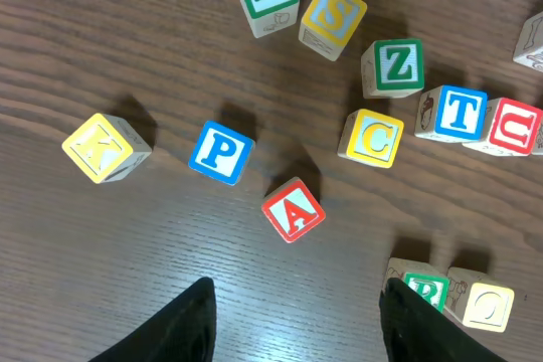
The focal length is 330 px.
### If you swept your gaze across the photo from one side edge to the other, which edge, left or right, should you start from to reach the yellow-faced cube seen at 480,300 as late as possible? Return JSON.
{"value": "left"}

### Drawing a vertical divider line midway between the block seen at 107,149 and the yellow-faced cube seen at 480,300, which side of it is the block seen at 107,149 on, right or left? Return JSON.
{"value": "left"}

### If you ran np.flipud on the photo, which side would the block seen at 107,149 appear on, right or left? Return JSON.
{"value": "left"}

